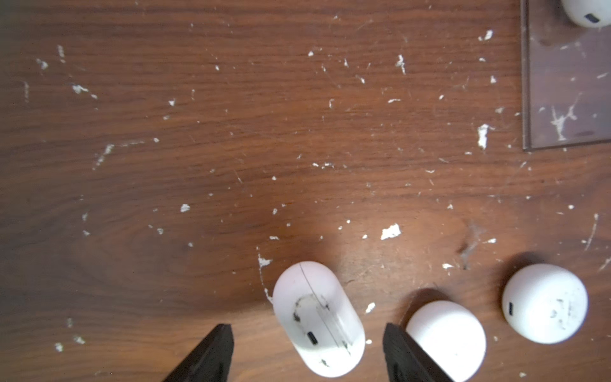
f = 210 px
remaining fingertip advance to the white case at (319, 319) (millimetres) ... 9
